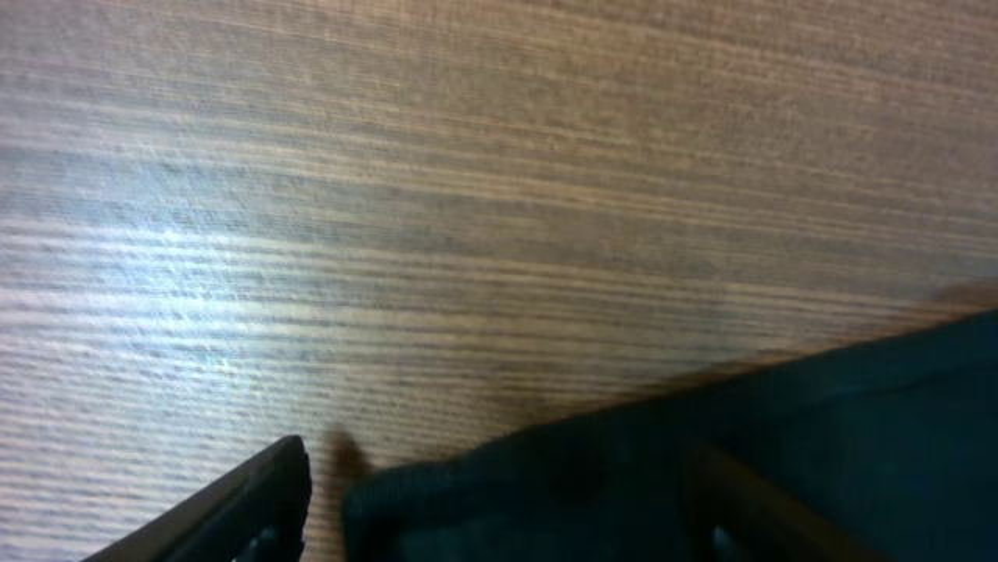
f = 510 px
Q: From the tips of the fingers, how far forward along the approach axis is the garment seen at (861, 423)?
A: 2.9 cm
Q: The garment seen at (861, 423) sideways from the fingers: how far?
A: 9.4 cm to the right
